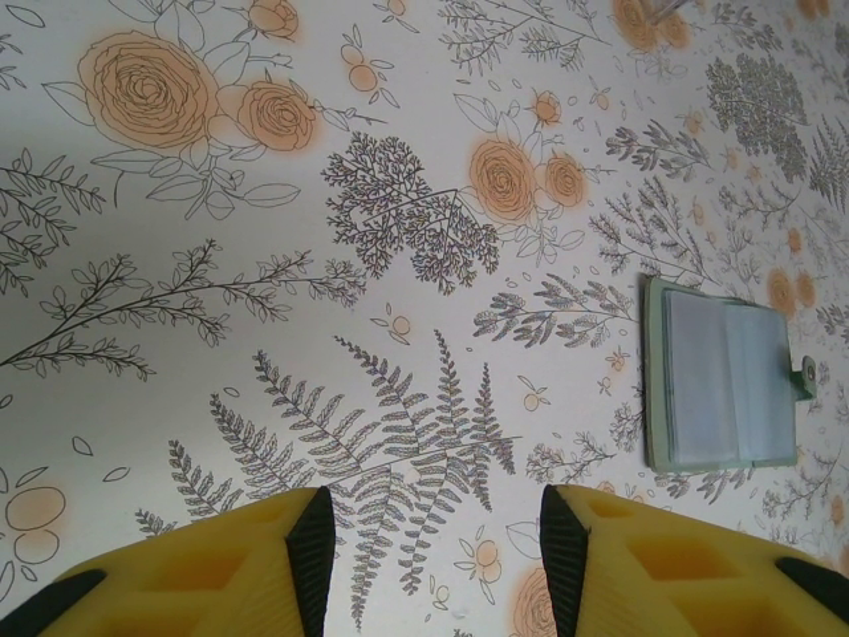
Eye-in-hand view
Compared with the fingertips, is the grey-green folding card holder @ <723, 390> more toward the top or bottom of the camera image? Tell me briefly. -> The grey-green folding card holder @ <723, 390> is closer to the top edge than the fingertips.
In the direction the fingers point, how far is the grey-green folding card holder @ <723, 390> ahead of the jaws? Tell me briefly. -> Around 0.179 m to go.
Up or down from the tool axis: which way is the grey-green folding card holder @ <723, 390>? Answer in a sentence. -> Shift down.
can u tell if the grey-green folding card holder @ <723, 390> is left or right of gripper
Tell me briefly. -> Right, that's it.
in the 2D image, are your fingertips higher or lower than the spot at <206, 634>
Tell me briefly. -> In the 2D image, the fingertips appear higher than the spot at <206, 634>.
